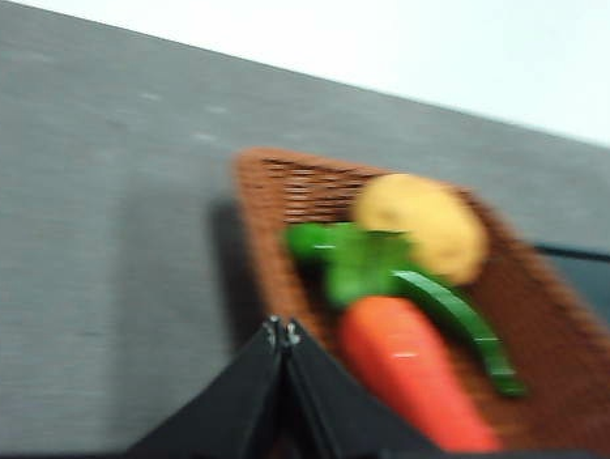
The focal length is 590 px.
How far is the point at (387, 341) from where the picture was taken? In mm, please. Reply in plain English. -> Around 288 mm.
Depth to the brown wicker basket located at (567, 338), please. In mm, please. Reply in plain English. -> The camera is 330 mm from the brown wicker basket located at (567, 338).
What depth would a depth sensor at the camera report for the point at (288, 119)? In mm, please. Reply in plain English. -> About 654 mm.
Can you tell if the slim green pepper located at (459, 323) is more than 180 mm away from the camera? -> yes
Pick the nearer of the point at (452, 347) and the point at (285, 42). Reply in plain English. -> Pretty sure it's the point at (452, 347).
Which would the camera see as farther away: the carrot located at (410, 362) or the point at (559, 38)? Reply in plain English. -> I'd go with the point at (559, 38).
